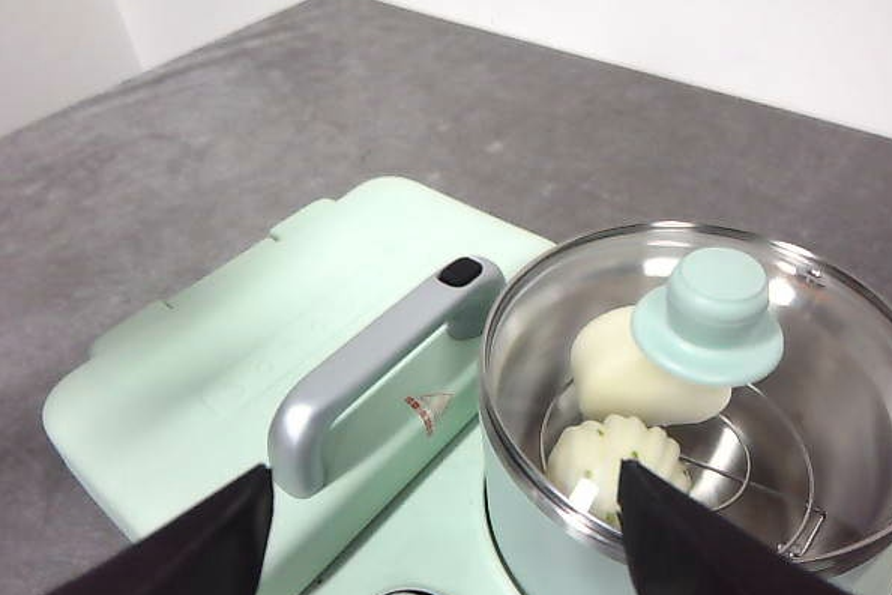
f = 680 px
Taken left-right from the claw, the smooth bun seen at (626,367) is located 0.074m to the right.
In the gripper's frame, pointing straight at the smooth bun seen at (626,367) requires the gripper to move down.
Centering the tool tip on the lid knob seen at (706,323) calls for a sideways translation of 0.082m to the right.
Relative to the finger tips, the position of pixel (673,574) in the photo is lower.
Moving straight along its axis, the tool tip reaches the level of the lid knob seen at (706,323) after 0.093m.
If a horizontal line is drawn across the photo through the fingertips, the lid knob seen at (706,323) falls above it.
